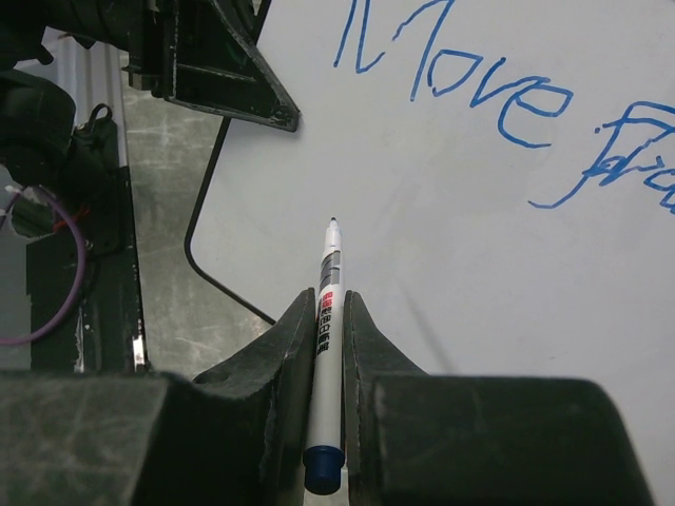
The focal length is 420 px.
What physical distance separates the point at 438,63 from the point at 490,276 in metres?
0.13

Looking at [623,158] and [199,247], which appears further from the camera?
[199,247]

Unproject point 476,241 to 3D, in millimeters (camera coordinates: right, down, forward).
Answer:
(82, -5, 261)

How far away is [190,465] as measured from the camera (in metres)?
0.04

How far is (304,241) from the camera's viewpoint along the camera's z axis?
297mm

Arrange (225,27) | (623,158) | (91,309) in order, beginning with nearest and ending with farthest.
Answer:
(623,158) < (225,27) < (91,309)

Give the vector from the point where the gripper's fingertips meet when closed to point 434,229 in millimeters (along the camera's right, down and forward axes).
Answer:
(62, -32, 118)

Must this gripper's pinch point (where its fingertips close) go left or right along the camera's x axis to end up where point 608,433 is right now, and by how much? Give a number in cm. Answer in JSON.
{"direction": "right", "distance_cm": 2.6}

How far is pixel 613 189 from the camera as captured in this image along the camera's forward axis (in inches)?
9.01

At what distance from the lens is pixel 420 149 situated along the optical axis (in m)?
0.25

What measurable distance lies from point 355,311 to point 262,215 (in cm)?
19.3

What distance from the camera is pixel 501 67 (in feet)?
0.74

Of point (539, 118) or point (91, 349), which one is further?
point (91, 349)

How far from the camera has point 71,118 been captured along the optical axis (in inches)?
16.39

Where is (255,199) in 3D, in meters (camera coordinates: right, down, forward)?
(-0.064, -0.036, 0.298)

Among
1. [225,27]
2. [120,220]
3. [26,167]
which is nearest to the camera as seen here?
[225,27]

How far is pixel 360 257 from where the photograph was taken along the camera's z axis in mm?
288

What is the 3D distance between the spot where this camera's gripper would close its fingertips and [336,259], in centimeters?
2.8

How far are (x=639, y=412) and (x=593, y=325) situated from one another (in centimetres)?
6.8

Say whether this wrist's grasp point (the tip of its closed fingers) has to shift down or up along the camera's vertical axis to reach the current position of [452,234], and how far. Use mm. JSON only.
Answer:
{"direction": "up", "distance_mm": 28}

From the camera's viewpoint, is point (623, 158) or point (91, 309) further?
point (91, 309)

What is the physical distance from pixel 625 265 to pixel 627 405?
0.10 metres

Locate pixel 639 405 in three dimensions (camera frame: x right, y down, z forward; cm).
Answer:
(18.7, 9.8, 26.2)

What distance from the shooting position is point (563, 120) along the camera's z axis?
0.23 metres

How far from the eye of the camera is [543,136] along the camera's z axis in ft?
0.76

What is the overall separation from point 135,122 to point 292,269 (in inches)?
15.02

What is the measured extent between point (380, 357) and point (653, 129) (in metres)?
0.21
